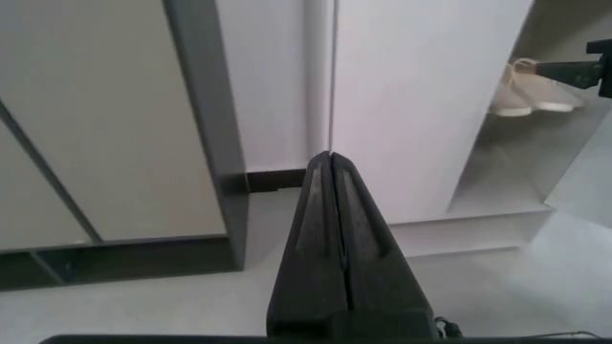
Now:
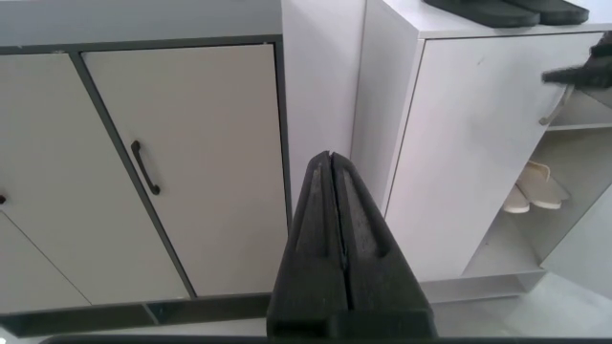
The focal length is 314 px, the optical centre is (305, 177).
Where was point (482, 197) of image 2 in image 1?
[468, 77]
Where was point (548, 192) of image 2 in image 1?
[554, 94]
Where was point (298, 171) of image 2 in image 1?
[245, 94]
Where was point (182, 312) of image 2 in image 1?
[95, 269]
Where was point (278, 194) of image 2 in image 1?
[179, 58]
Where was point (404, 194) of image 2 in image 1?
[359, 64]
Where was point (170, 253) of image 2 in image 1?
[48, 165]
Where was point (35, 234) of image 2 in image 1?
out of view
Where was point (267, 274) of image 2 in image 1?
[190, 204]
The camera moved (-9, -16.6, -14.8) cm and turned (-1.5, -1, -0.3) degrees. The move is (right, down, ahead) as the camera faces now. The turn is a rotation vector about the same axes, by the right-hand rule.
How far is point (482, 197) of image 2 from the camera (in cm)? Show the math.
In image 1: (468, 77)
Lens distortion: small
Corrected for the turn = (468, 77) rotated by (1.5, 1, 0.3) degrees = (477, 68)
Disparity in y = 68 - 197 = -129 px
Pixels from centre = 68 - 177 = -109 px
Depth = (focal length * move down - pixels from centre * move ahead) / disparity = (314 * (-16.6) - (-109) * (-14.8)) / (-129) = (-5212.4 - 1613.2) / (-129) = -6825.6 / (-129) = 52.9 cm
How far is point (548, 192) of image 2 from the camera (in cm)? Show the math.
In image 1: (554, 94)
Lens distortion: small
Corrected for the turn = (554, 94) rotated by (1.5, 1, 0.3) degrees = (565, 85)
Disparity in y = 85 - 192 = -107 px
Pixels from centre = 85 - 177 = -92 px
Depth = (focal length * move down - pixels from centre * move ahead) / disparity = (314 * (-16.6) - (-92) * (-14.8)) / (-107) = (-5212.4 - 1361.6) / (-107) = -6574 / (-107) = 61.4 cm
